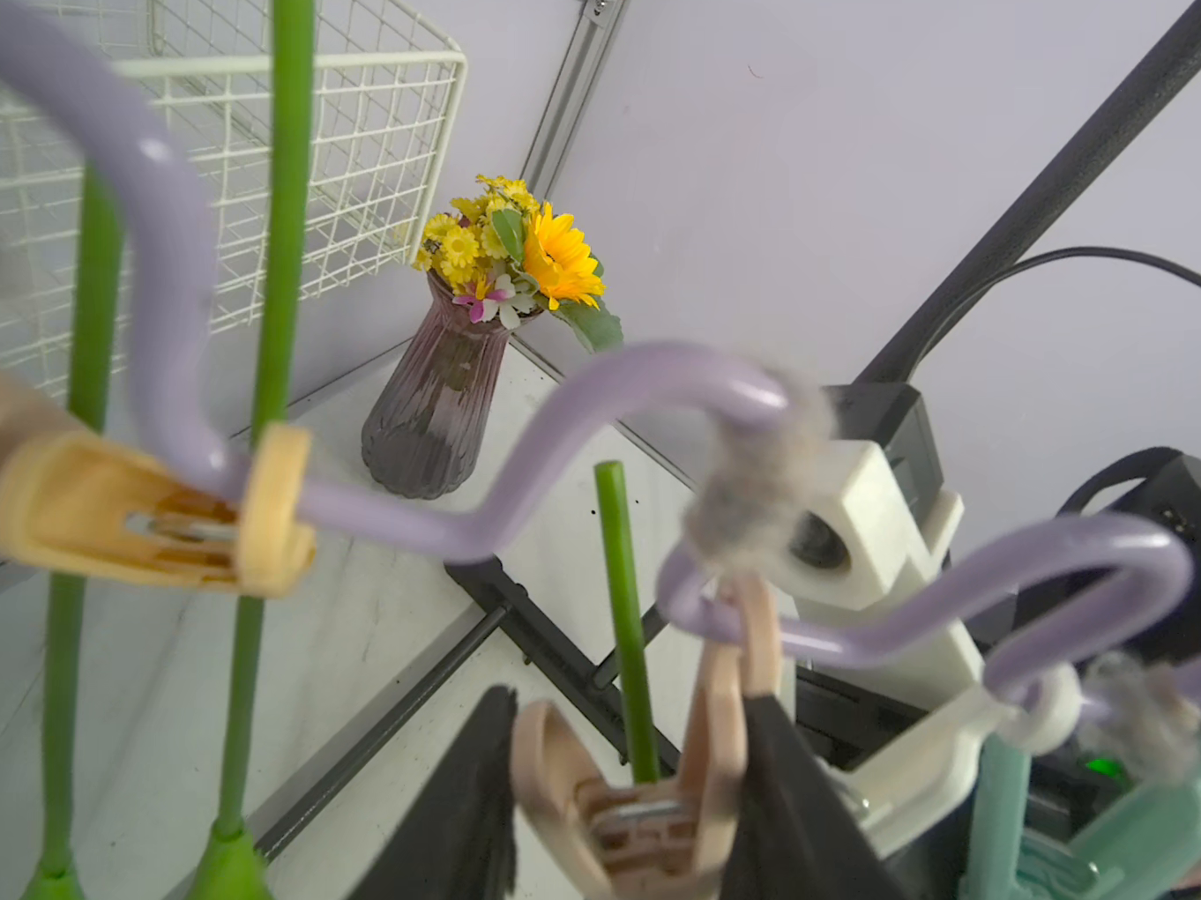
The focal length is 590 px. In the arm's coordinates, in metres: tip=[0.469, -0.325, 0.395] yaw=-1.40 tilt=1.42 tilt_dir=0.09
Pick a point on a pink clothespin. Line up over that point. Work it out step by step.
Pink clothespin: at (626, 814)
Where the gripper would land: (635, 719)
Gap right in the picture ≈ -0.001 m
Gap up in the picture ≈ -0.013 m
Picture right, in the arm's axes = (cos(yaw), sin(yaw)) = (cos(-1.40), sin(-1.40)) = (0.170, -0.985)
Picture up, in the arm's axes = (-sin(yaw), cos(yaw)) = (0.985, 0.170)
Move = gap right × picture right + gap up × picture up = -0.001 × (0.170, -0.985) + (-0.013) × (0.985, 0.170) = (-0.013, -0.001) m
Goal = tip + move = (0.469, -0.325) + (-0.013, -0.001) = (0.456, -0.326) m
Distance to move = √((-0.013)² + (-0.001)²) = 0.013 m
Lined up before moving (within 0.02 m)? 0.013 < 0.02, so yes
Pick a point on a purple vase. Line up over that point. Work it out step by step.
Purple vase: at (443, 401)
Where the gripper would land: (635, 719)
Gap right in the picture ≈ -0.049 m
Gap up in the picture ≈ 0.337 m
Picture right, in the arm's axes = (cos(yaw), sin(yaw)) = (cos(-1.40), sin(-1.40)) = (0.170, -0.985)
Picture up, in the arm's axes = (-sin(yaw), cos(yaw)) = (0.985, 0.170)
Move = gap right × picture right + gap up × picture up = -0.049 × (0.170, -0.985) + 0.337 × (0.985, 0.170) = (0.324, 0.106) m
Goal = tip + move = (0.469, -0.325) + (0.324, 0.106) = (0.793, -0.219) m
Distance to move = √(0.324² + 0.106²) = 0.341 m
Lined up before moving (within 0.02 m)? 0.341 ≥ 0.02, so no
